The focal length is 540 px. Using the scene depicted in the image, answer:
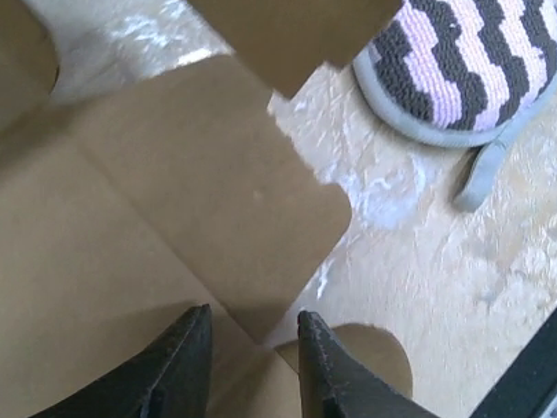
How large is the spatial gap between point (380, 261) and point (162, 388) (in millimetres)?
109

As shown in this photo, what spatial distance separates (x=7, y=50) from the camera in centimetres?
14.5

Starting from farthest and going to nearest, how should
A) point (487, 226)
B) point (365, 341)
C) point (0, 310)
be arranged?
point (487, 226)
point (365, 341)
point (0, 310)

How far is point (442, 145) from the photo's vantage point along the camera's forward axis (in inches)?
7.45

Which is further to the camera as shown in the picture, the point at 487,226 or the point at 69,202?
the point at 487,226

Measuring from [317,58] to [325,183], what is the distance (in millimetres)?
77

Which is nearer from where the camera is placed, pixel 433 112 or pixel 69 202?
pixel 69 202

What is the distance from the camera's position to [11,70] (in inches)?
5.70

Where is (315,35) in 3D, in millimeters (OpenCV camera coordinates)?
(7, -32, 99)

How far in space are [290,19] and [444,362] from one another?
0.138m

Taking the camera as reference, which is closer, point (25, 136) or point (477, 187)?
point (25, 136)

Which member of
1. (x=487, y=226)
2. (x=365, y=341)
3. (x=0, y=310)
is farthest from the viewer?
(x=487, y=226)

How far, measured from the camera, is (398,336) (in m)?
0.182

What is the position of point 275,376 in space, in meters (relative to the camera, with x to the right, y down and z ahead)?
(-0.001, 0.050, 0.160)

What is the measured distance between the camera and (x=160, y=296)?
5.91 inches

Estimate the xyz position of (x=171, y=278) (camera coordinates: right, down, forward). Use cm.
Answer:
(-3.0, 2.0, 15.2)

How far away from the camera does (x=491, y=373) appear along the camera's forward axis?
195 mm

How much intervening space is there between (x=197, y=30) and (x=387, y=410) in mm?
130

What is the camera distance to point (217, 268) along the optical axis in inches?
6.17

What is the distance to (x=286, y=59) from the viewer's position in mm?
109

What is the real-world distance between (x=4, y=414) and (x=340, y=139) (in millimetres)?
127

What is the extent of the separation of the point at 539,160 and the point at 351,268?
0.096 metres

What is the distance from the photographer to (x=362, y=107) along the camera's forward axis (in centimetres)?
18.6
